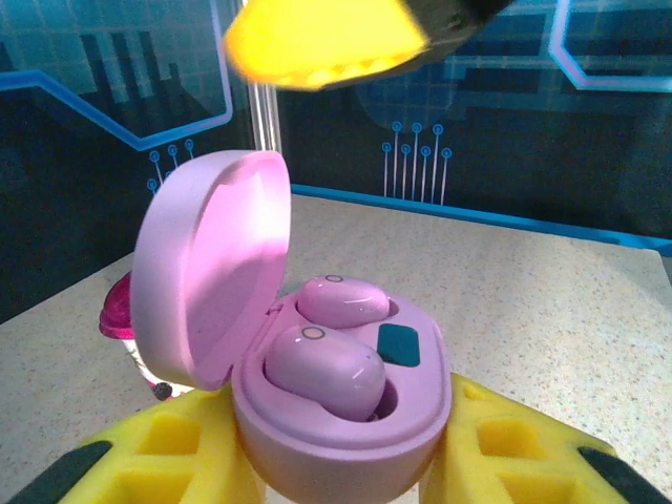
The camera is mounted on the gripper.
Between the point at (454, 486) and the point at (93, 342), the more distant from the lens is the point at (93, 342).
The point at (182, 91) is at a depth of 65.4 centimetres.
Of the point at (449, 400) and the point at (166, 113), the shallower in depth is the point at (449, 400).
Comparing how far the point at (532, 342) and the point at (78, 26) are from the camera, the farther is the point at (78, 26).
